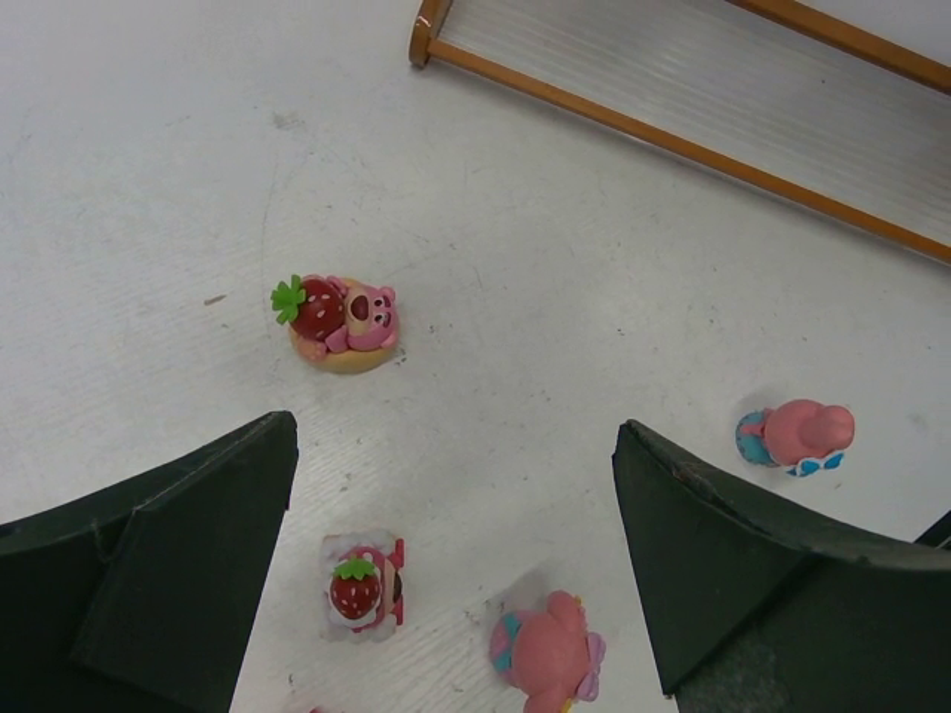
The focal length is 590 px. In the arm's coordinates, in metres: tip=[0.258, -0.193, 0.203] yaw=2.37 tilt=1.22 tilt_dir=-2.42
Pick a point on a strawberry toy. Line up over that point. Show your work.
Strawberry toy: at (354, 587)
Where the gripper would land: (398, 498)
Offset right in the image ~ -0.022 m
Offset up in the image ~ -0.044 m
Image right, in the arm's axes = (cos(yaw), sin(yaw)) = (cos(2.37), sin(2.37)) = (-0.717, 0.697)
Image up, in the arm's axes = (-sin(yaw), cos(yaw)) = (-0.697, -0.717)
Move = offset right * image right + offset up * image up = -0.022 * (-0.717, 0.697) + (-0.044) * (-0.697, -0.717) = (0.046, 0.016) m
Goal = tip + move = (0.258, -0.193) + (0.046, 0.016) = (0.304, -0.177) m
Distance to move = sqrt(0.046**2 + 0.016**2) = 0.049 m
Lined up before the move (within 0.02 m)? 0.049 >= 0.02, so no
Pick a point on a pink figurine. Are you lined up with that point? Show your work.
Pink figurine: at (804, 437)
Where the gripper would land: (398, 498)
Offset right in the image ~ 0.220 m
Offset up in the image ~ 0.034 m
Image right, in the arm's axes = (cos(yaw), sin(yaw)) = (cos(2.37), sin(2.37)) = (-0.717, 0.697)
Image up, in the arm's axes = (-sin(yaw), cos(yaw)) = (-0.697, -0.717)
Move = offset right * image right + offset up * image up = 0.220 * (-0.717, 0.697) + 0.034 * (-0.697, -0.717) = (-0.181, 0.129) m
Goal = tip + move = (0.258, -0.193) + (-0.181, 0.129) = (0.077, -0.064) m
Distance to move = sqrt((-0.181)**2 + 0.129**2) = 0.222 m
Lined up (within 0.02 m)? 0.222 >= 0.02, so no
